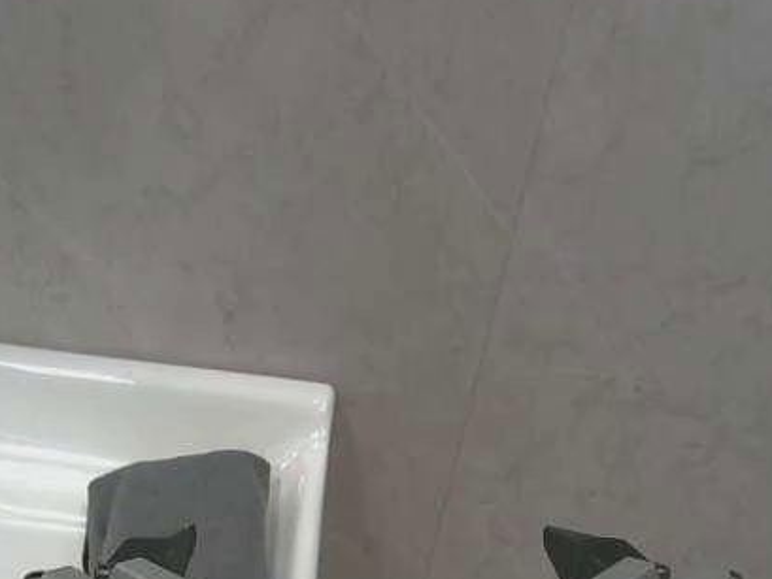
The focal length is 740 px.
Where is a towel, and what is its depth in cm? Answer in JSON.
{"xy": [184, 508], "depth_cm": 38.2}
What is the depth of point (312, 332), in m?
0.459
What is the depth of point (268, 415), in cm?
45.8
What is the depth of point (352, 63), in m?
0.378
